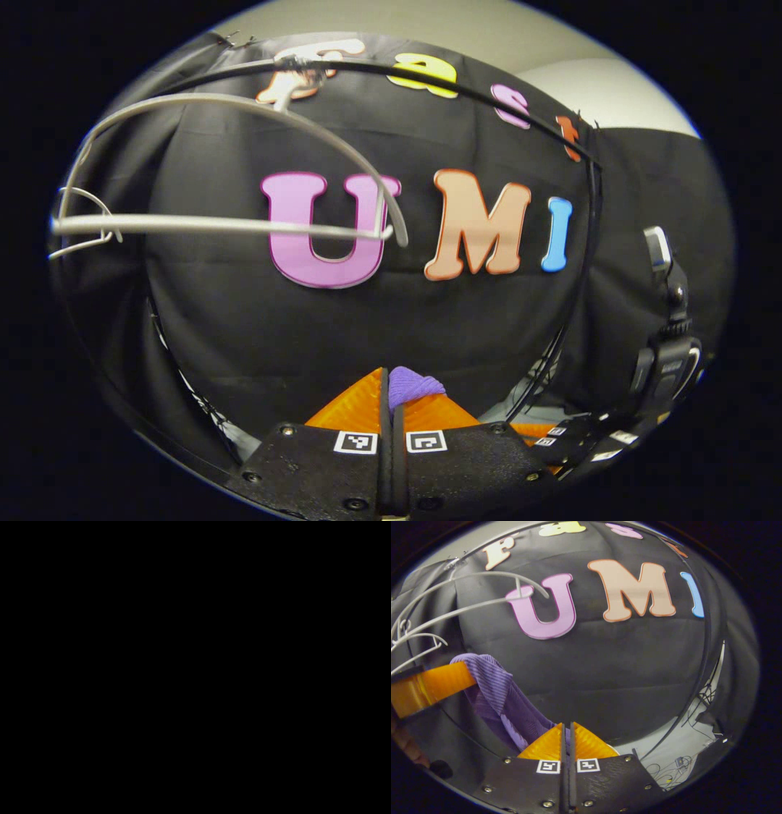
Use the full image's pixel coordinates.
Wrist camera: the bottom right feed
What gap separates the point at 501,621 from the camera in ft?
1.45

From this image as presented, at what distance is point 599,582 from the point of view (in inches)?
15.26

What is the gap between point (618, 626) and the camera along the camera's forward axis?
18.69 inches

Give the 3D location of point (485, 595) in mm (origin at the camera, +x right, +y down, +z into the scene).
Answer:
(-446, -393, 371)

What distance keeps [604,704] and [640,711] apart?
0.837 ft

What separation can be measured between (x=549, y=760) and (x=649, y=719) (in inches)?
35.28

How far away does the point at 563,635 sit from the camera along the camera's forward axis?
49.6 centimetres

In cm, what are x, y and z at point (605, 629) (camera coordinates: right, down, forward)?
(7.8, -16.7, 48.2)

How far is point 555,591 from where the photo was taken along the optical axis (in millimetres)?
406

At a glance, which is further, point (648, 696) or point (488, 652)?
point (648, 696)

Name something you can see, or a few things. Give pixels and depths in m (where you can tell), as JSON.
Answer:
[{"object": "black cloth wall", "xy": [621, 676], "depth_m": 0.580}, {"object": "hanger", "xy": [438, 615]}, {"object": "garment", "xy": [499, 694], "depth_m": 0.115}]

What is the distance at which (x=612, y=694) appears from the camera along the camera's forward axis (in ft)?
2.07

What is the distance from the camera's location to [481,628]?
437 mm

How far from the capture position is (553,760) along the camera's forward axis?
6.8cm

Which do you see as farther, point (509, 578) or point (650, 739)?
point (650, 739)

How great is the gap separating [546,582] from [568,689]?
1.795ft

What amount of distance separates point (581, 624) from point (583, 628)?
19mm

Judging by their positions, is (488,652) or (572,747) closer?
(572,747)
